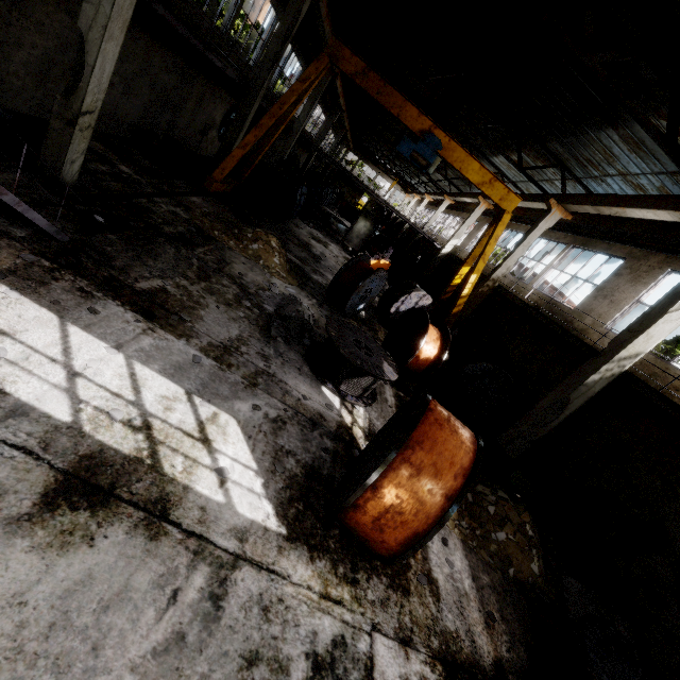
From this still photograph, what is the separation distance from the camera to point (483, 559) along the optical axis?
6.00 metres

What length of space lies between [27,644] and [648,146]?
1609 centimetres

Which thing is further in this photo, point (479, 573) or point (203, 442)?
point (479, 573)

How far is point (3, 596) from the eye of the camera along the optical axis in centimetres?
238

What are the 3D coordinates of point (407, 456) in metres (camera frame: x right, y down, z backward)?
(0.74, 1.28, -3.75)

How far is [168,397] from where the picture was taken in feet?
15.0

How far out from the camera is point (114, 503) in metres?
3.23

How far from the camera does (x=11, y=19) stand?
730 centimetres

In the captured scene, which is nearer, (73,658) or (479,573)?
(73,658)

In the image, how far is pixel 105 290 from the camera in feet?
17.9

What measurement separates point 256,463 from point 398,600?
250cm

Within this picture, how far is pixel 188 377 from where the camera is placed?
5074 millimetres

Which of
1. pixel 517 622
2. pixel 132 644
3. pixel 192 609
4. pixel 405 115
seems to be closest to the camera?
pixel 132 644

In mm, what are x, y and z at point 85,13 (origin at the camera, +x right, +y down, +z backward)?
(-4350, -5585, -5812)

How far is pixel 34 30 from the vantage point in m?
7.81

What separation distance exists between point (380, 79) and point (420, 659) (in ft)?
51.7

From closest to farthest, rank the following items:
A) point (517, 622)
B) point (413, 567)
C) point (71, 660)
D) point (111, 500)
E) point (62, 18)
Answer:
point (71, 660), point (111, 500), point (413, 567), point (517, 622), point (62, 18)

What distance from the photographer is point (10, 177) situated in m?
6.22

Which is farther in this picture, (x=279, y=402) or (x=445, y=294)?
(x=445, y=294)

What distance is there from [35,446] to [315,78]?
14539 mm

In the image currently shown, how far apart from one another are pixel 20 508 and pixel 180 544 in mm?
1327

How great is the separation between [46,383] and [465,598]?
20.4 ft

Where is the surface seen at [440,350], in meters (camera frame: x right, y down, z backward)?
(2.83, 0.28, -9.59)
